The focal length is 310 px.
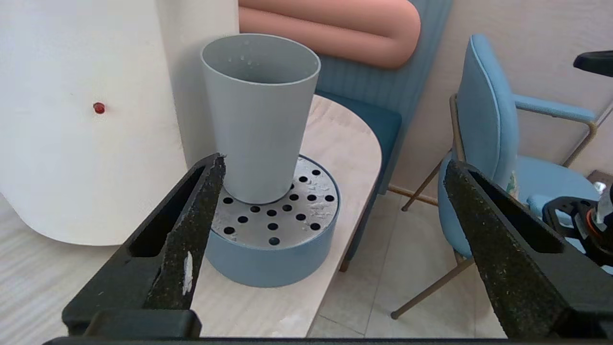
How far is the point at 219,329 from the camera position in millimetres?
228

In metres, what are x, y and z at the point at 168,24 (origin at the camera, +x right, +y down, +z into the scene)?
(-0.084, -0.092, 0.188)

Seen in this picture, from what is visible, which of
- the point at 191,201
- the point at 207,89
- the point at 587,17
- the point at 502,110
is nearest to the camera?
the point at 191,201

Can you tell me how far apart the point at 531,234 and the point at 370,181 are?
285 millimetres

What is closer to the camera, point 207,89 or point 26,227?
point 207,89

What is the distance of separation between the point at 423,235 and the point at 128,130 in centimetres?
127.5

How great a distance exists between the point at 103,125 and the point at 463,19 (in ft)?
4.02

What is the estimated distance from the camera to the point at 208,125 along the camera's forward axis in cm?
25.1

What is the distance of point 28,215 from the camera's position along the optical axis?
0.25 metres

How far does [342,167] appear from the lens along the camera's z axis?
39.4 cm

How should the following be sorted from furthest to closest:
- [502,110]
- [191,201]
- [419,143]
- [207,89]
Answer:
[419,143]
[502,110]
[207,89]
[191,201]

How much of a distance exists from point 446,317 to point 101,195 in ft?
3.65

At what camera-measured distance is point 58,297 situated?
23.7 cm

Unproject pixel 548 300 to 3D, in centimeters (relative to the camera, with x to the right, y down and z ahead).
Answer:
(5.7, 3.0, 7.3)

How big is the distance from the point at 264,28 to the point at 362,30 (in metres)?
0.36

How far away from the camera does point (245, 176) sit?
243mm

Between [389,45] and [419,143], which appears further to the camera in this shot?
[419,143]

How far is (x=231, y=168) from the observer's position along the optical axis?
0.25 m

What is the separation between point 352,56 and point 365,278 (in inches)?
31.82

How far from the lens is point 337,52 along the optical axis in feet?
3.72

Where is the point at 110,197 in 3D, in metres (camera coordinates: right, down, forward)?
(-0.151, 0.017, 0.237)

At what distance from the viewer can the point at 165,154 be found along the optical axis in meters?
0.23

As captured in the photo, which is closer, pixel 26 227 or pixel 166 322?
pixel 166 322
